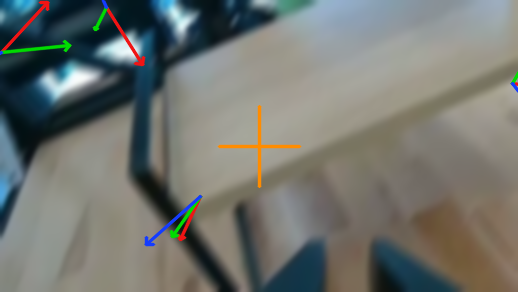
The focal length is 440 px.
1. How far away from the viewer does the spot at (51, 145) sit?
~0.772 m
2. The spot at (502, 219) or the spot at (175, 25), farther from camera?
the spot at (175, 25)
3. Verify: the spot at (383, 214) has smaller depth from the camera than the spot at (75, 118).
yes
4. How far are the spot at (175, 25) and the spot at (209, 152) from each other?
~0.839 m
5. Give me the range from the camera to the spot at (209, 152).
~0.269 m
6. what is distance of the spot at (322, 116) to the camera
~0.251 m
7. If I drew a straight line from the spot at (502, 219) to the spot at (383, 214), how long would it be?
~0.095 m
